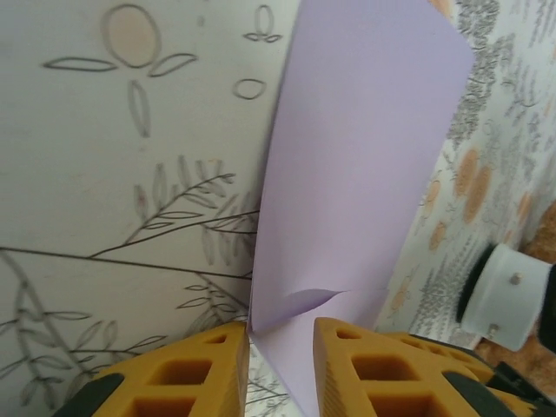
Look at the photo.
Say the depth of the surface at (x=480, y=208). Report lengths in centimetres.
24.1 centimetres
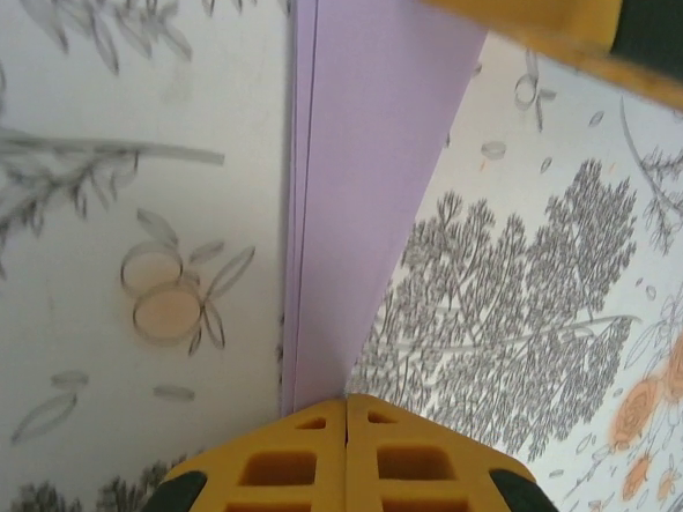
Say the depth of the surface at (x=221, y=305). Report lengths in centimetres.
7.5 centimetres
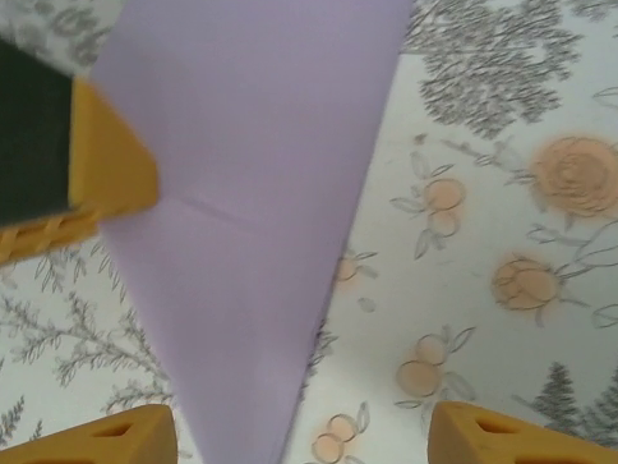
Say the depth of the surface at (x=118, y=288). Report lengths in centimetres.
19.1 centimetres
